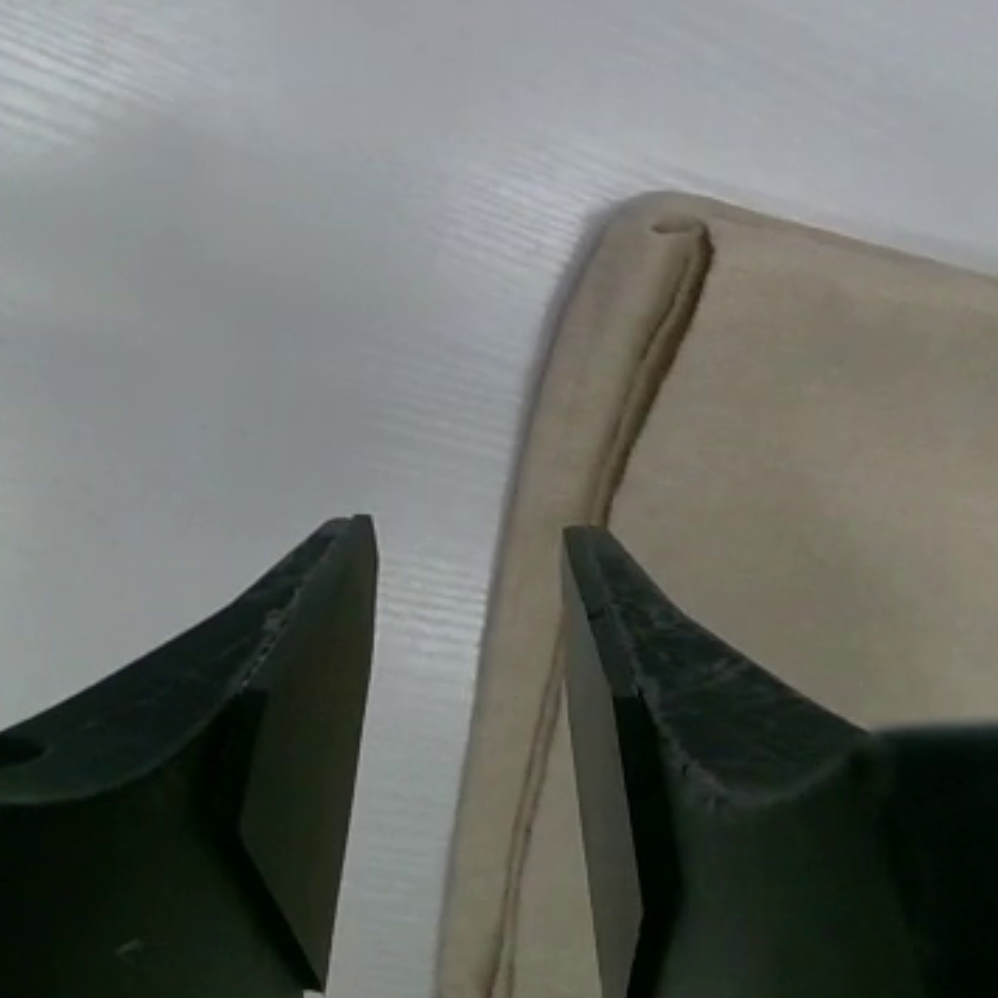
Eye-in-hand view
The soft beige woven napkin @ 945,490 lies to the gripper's right.
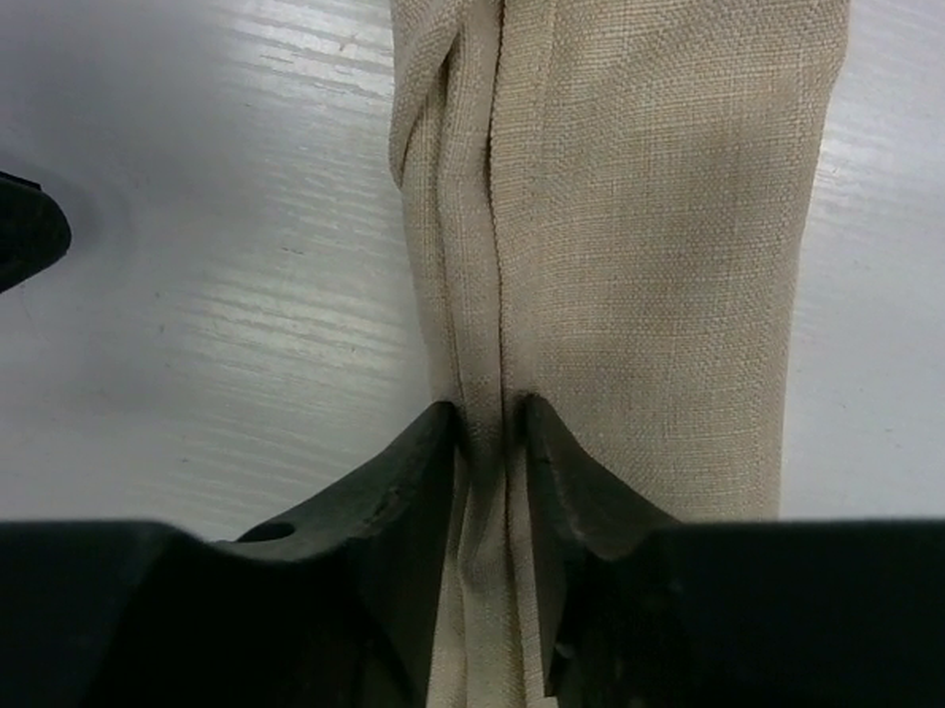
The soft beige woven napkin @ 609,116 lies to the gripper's right.
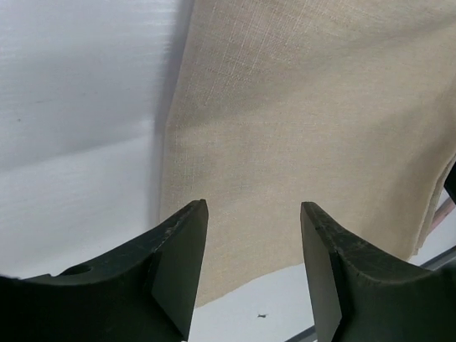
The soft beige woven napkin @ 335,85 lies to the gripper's right.
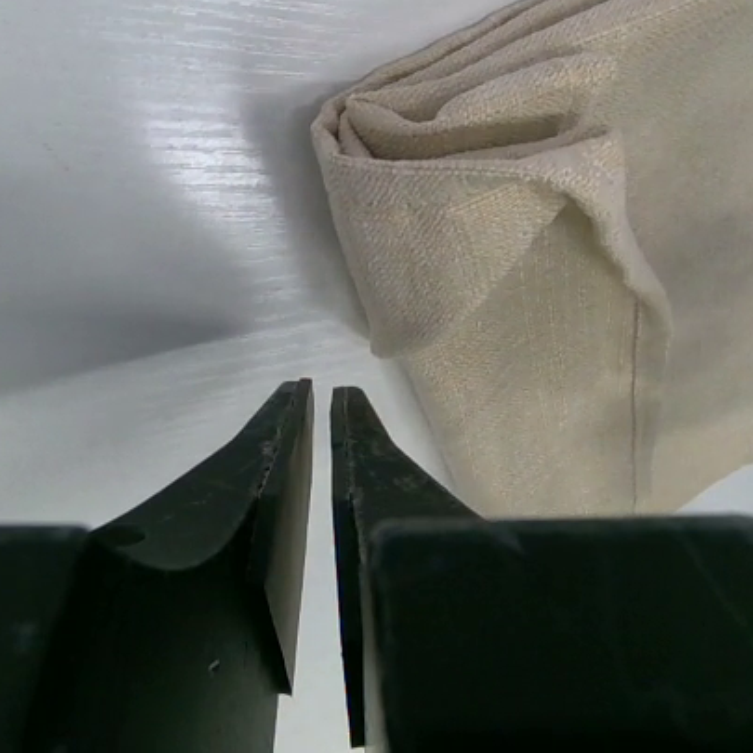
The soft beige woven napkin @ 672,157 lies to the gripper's right.
